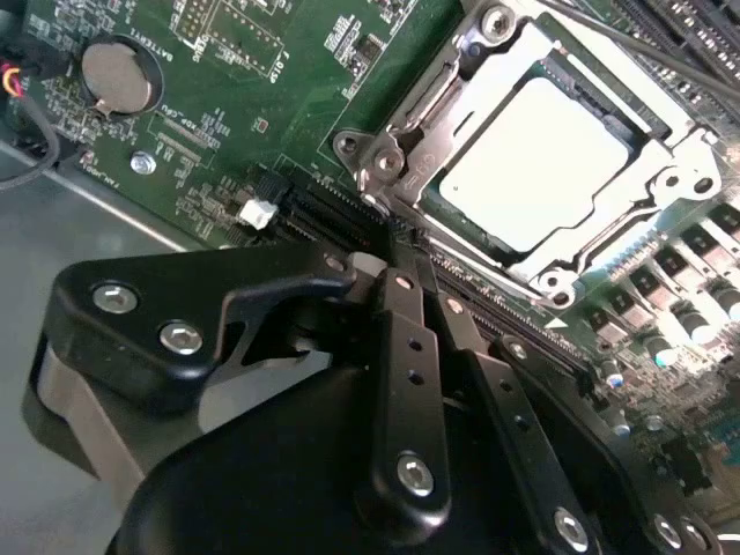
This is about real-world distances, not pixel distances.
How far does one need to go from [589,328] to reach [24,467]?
11.26 inches

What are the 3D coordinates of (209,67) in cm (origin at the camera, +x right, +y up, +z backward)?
(-4.6, 6.1, -13.3)

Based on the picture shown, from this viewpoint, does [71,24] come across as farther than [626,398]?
No

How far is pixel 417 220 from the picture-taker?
152 mm

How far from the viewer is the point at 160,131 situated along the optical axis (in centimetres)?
14.6

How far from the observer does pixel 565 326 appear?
0.572 ft

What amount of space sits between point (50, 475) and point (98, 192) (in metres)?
0.17

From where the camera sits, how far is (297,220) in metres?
0.15

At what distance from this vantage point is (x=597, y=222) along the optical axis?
0.470 feet

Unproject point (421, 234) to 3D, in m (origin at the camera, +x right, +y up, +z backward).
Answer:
(0.018, 0.014, -0.153)

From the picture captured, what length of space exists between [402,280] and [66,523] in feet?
0.74

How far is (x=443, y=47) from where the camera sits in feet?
0.40

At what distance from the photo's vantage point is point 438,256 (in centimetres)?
16.2

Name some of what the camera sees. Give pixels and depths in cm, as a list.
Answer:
- silver cpu cover (457, 87): 12.4 cm
- thin locking lever (630, 41): 11.8 cm
- coin battery (116, 78): 13.2 cm

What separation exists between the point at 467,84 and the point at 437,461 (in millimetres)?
98

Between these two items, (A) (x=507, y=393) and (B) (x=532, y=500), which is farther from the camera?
(A) (x=507, y=393)

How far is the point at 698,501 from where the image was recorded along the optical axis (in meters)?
0.19

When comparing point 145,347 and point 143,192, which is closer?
point 145,347
